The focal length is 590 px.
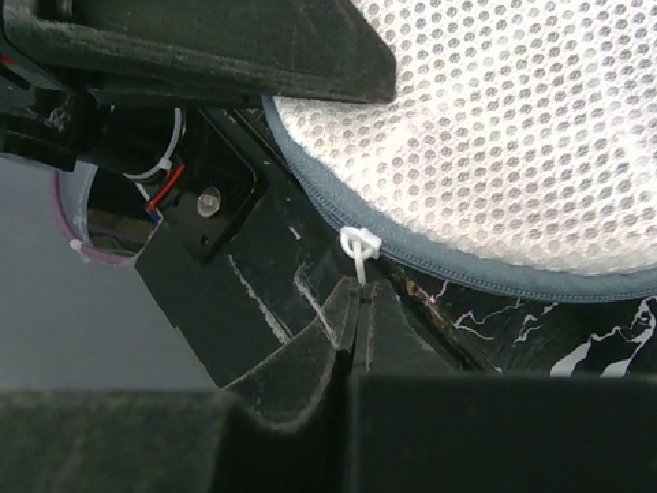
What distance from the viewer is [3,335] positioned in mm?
511

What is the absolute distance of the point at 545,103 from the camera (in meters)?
0.13

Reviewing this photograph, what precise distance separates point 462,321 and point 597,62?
163 mm

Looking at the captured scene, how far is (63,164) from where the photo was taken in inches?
13.63

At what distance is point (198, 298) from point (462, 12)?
0.28 metres

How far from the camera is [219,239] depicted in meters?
0.37

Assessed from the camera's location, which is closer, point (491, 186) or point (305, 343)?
point (305, 343)

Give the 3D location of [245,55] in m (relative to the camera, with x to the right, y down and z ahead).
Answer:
(-0.018, -0.043, 0.133)

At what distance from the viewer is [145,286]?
414mm

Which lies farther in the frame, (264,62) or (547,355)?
(547,355)

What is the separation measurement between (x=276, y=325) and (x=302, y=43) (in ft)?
0.73

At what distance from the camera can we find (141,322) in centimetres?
41.0

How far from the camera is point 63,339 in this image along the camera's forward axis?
46.0cm

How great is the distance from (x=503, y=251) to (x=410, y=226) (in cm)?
2.3

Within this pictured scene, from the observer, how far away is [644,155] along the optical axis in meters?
0.13

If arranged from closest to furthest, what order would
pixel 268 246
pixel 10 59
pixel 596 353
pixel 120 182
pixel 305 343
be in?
pixel 305 343 < pixel 10 59 < pixel 596 353 < pixel 268 246 < pixel 120 182

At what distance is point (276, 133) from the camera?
15.0 cm

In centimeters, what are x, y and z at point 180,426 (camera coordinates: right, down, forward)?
(-0.8, 1.0, 3.6)

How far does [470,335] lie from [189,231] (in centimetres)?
20.2

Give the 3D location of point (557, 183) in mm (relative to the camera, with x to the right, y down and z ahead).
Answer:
(53, -15, 132)

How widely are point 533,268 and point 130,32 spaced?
10.4 centimetres

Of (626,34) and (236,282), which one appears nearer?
(626,34)

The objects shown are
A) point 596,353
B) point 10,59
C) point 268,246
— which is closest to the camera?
point 10,59
